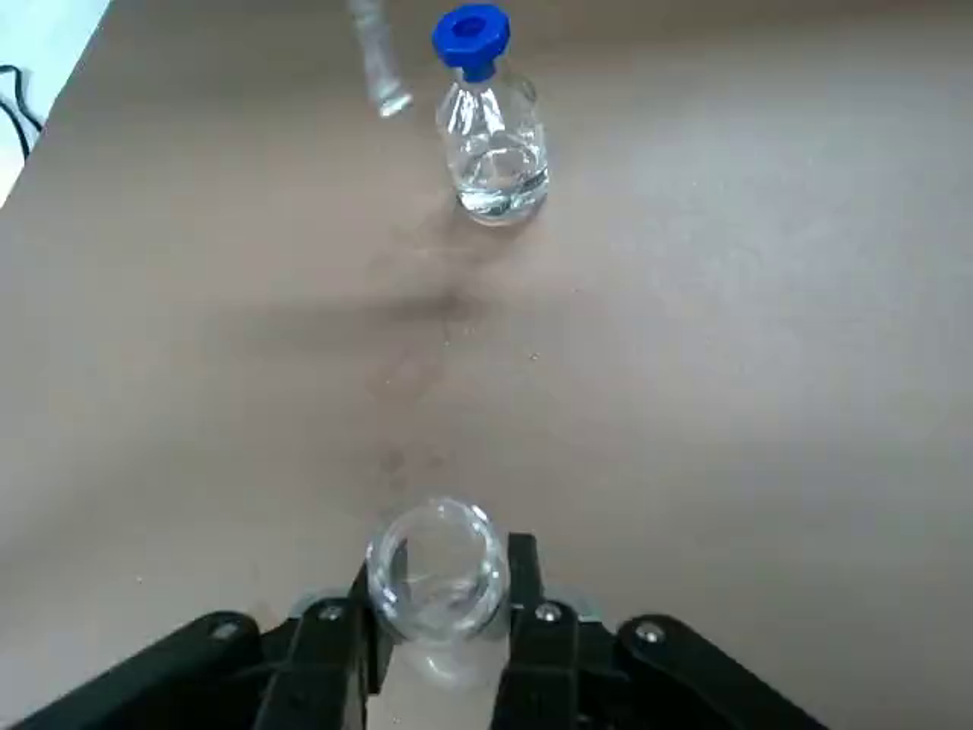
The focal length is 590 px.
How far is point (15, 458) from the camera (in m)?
0.344
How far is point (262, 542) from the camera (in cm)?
29.2
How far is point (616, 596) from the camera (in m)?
0.251
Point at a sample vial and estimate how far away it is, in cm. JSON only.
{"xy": [438, 569], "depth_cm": 12.4}
